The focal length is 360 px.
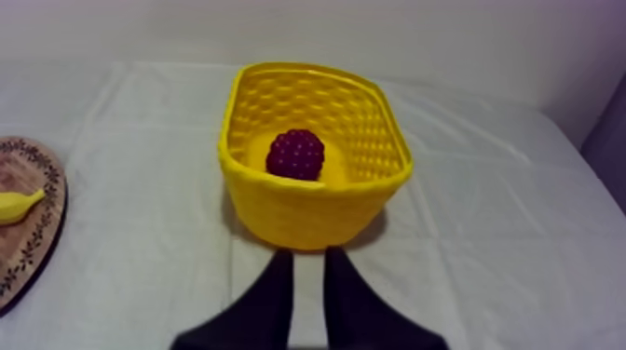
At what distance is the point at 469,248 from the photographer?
1.289ft

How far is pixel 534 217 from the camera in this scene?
452 millimetres

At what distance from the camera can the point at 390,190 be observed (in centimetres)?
30.0

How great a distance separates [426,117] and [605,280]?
15.39 inches

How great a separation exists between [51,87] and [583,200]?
36.57 inches

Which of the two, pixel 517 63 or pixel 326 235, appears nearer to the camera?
pixel 326 235

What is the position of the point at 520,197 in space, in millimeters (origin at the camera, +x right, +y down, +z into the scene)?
(292, 32, 478)

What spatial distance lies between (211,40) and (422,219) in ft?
1.489

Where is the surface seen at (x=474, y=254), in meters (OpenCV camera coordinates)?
(0.176, 0.091, 0.388)

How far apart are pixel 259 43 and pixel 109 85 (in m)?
0.268

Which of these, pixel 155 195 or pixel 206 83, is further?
pixel 206 83

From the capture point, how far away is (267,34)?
1.929 feet

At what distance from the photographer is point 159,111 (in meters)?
0.476

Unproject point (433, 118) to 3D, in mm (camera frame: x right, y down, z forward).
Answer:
(188, -98, 590)

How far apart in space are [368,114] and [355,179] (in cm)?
7.9

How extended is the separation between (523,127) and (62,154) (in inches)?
30.74

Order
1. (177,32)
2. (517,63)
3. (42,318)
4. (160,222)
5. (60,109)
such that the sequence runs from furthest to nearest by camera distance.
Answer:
(517,63)
(177,32)
(60,109)
(160,222)
(42,318)

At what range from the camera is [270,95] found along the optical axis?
16.76 inches

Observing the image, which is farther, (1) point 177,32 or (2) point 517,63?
(2) point 517,63

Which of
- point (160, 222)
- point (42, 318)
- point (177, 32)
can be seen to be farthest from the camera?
point (177, 32)

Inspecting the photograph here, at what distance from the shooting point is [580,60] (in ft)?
2.112

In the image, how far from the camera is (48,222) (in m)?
0.290

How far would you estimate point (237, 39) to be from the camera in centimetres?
58.5
